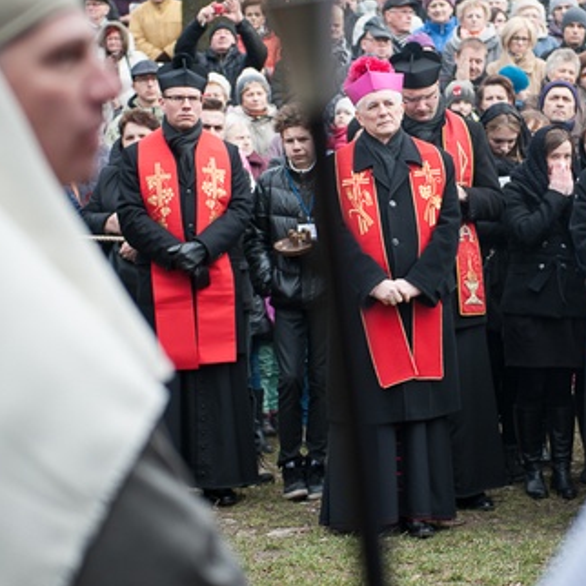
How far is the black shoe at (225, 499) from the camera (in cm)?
974.2
